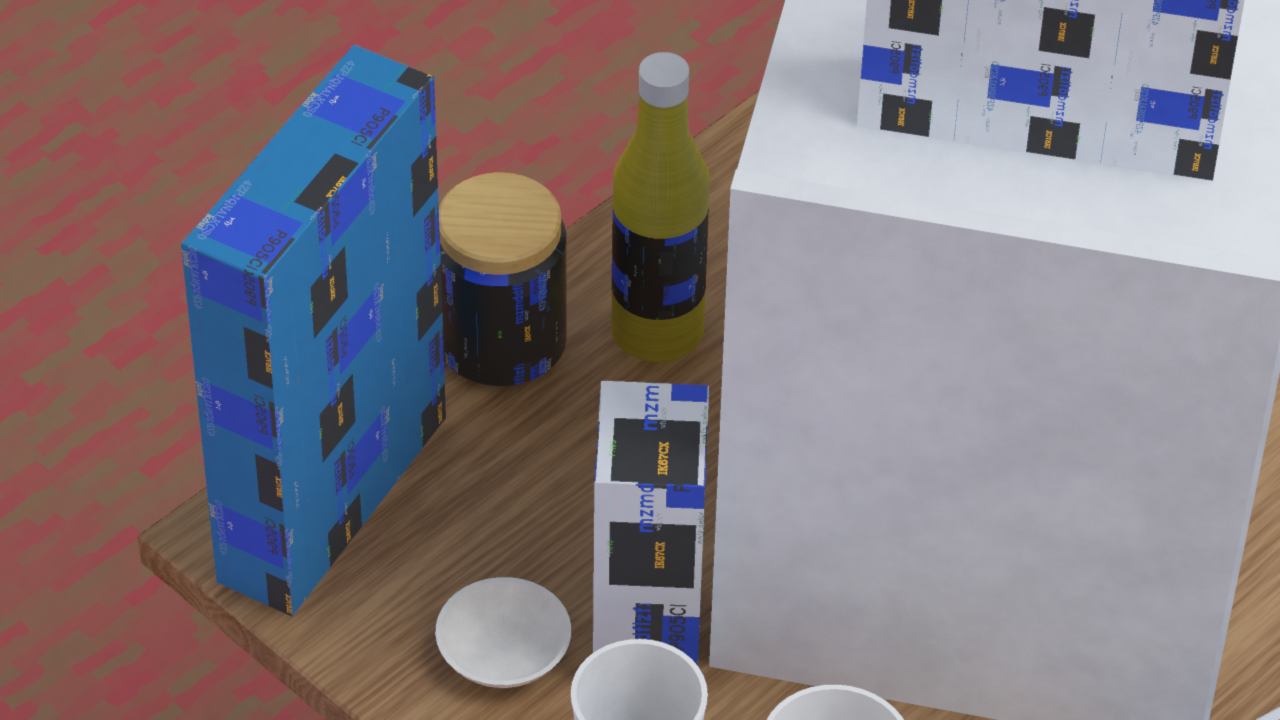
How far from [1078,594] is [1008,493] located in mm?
90

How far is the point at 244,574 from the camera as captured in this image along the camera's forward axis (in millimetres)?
2396

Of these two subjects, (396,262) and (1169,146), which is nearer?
(1169,146)

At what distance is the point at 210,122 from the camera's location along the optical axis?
3.972m

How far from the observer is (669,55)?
2398mm

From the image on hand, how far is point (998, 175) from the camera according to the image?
2084 mm

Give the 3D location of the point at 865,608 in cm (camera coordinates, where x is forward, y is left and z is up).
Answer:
(230.9, -13.1, -14.4)

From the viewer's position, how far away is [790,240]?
6.868 ft

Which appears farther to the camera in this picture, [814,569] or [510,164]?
[510,164]

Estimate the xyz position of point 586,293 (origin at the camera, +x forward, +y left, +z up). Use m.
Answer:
(2.582, 0.035, 0.043)

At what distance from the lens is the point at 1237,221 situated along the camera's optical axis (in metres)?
2.064

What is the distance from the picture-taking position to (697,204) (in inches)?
96.40

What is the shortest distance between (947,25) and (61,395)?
72.53 inches

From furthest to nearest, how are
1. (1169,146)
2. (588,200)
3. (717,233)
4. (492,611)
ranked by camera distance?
(588,200) > (717,233) > (492,611) > (1169,146)

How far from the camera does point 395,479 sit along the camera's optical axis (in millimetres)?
2470

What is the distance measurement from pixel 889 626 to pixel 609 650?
6.95 inches

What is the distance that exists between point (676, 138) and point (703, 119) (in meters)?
1.574
